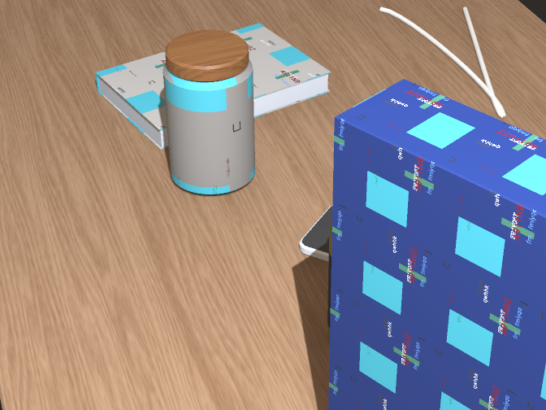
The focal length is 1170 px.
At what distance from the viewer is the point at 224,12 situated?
4.328 feet

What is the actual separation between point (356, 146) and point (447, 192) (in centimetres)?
6.0

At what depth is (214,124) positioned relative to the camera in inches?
38.30

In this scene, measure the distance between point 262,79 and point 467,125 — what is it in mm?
557

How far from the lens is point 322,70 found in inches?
45.61

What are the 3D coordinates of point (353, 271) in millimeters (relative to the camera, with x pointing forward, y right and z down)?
(660, 46, 37)

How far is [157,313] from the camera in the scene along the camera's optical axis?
2.928 ft

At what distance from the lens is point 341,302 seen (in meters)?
0.680

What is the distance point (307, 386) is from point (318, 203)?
0.225 m

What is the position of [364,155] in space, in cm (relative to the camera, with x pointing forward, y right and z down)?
(61.2, 4.8, -2.6)

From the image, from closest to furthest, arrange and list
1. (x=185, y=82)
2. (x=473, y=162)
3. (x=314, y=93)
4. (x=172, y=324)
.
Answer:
1. (x=473, y=162)
2. (x=172, y=324)
3. (x=185, y=82)
4. (x=314, y=93)

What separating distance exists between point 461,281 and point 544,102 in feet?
1.931

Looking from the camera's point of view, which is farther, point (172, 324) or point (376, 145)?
point (172, 324)

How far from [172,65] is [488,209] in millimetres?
452

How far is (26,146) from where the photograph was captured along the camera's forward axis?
109.1 cm

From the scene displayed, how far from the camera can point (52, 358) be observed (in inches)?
33.57

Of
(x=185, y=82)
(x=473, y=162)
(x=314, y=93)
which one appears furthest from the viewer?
(x=314, y=93)

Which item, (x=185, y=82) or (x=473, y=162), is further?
(x=185, y=82)

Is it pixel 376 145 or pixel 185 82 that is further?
pixel 185 82

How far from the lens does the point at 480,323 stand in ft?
1.975

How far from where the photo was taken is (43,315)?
0.892 metres

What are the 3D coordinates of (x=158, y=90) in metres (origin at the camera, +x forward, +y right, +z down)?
(1.129, -0.111, -0.110)

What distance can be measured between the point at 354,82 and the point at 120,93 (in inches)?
9.34
